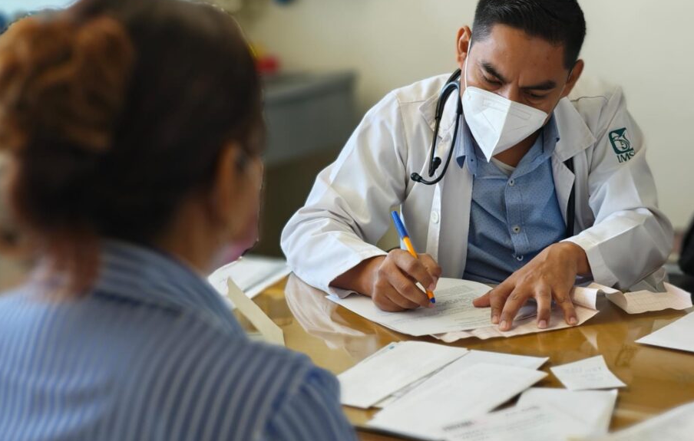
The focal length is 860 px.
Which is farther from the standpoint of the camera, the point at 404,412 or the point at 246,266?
the point at 246,266

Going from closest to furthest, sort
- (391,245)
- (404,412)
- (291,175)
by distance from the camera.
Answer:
(404,412)
(391,245)
(291,175)

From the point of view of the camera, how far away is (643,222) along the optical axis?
155 centimetres

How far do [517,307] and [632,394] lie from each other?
0.28 meters

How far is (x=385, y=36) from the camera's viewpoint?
3409 millimetres

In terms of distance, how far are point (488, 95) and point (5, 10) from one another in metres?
2.41

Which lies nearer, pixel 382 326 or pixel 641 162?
pixel 382 326

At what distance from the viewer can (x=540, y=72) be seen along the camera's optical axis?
58.7 inches

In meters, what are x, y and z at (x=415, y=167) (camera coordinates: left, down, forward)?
(-0.13, -0.10, 1.67)

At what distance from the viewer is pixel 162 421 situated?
24.2 inches

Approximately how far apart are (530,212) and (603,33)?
5.06 feet

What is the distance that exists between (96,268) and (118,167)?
74 mm

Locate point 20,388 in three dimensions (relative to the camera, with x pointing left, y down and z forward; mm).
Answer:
(259, 133, 689)

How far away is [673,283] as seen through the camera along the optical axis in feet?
7.10

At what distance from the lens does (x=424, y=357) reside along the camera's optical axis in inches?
45.9

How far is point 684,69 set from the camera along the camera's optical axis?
9.42ft

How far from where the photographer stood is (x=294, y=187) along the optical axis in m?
3.80

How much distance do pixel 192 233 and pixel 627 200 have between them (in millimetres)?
1116

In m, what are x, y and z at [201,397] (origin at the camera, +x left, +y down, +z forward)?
(0.10, 0.13, 0.62)

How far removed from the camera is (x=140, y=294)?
0.65 m

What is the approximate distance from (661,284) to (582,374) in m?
0.45

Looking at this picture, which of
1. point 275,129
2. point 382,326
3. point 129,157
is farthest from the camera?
point 275,129
